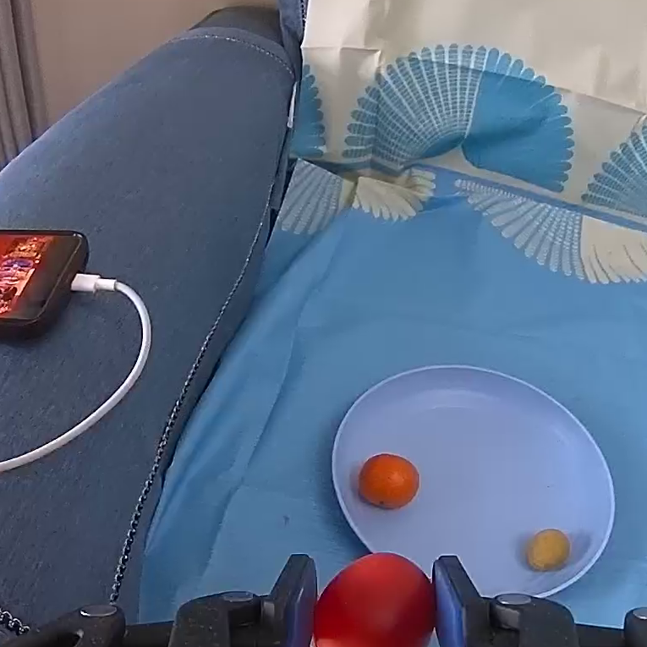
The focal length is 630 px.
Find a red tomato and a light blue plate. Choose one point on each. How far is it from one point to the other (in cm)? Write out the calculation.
Red tomato: pixel (378, 611), depth ~ 13.1 cm
Light blue plate: pixel (505, 461), depth ~ 43.8 cm
Gap across the image ~ 9.1 cm
Depth gap = 43.8 - 13.1 = 30.7 cm
Straight-line distance = sqrt(gap across the image**2 + depth gap**2) = sqrt(9.1**2 + 30.7**2) = 32.0 cm
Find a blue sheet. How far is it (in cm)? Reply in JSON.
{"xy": [622, 347], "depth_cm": 54.8}
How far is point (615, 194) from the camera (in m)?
0.66
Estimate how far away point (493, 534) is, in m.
0.40
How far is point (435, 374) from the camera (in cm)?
46.6
